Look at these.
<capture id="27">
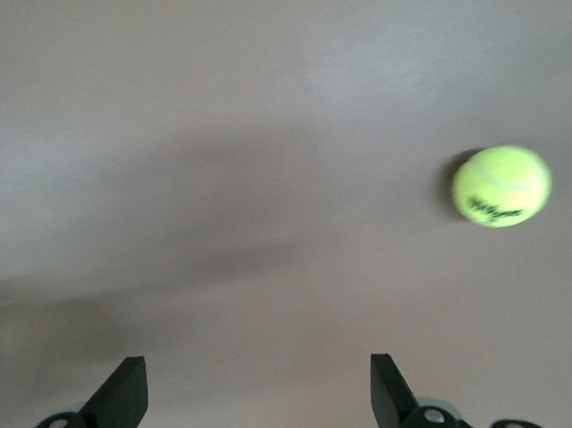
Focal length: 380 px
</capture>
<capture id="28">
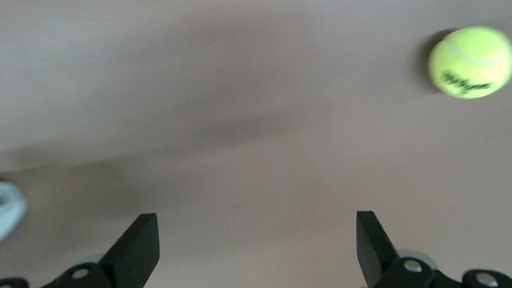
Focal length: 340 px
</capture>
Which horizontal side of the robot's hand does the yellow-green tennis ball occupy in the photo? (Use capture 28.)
Right.
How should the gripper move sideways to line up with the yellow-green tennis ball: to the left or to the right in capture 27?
Right.
